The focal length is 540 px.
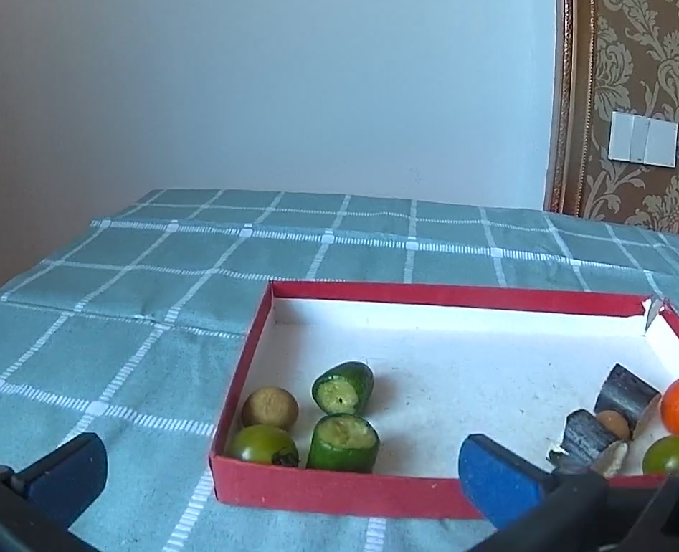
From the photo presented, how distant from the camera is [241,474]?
0.225m

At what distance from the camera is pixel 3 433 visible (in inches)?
10.55

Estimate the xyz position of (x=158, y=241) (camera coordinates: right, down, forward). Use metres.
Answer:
(-0.198, -0.040, 0.564)

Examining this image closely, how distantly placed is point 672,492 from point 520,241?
539 mm

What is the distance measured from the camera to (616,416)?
27.4 cm

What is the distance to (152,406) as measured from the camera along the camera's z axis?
0.308 meters

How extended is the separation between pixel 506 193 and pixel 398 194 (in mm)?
208

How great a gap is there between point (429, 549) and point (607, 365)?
215 mm

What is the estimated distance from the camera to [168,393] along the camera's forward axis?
12.62 inches

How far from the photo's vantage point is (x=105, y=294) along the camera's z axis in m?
0.439

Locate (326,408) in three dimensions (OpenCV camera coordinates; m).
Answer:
(-0.007, 0.075, 0.300)

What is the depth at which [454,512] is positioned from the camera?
22.9 centimetres

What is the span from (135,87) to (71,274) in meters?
0.468

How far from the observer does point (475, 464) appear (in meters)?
0.128

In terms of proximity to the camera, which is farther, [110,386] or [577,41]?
[577,41]

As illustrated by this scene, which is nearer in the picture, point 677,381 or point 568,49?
point 677,381

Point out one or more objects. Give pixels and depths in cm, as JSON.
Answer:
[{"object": "brown round fruit", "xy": [271, 408], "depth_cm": 27.2}, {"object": "green fruit", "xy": [672, 454], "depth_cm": 23.3}, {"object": "white floor", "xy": [454, 380], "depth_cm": 33.9}, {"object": "green tomato", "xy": [264, 446], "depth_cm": 23.6}]

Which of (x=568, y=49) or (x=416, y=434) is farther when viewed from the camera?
(x=568, y=49)
